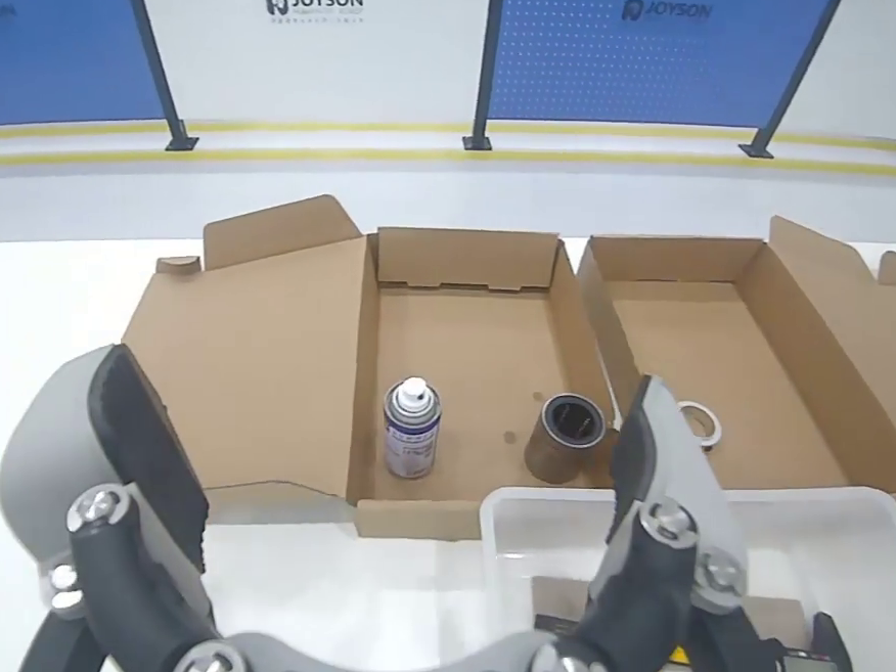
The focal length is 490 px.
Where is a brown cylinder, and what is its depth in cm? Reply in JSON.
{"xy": [569, 430], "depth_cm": 41.1}
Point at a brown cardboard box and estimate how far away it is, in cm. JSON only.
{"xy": [273, 354], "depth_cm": 46.2}
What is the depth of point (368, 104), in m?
2.345
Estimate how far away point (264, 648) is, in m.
0.064
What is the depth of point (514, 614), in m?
0.364
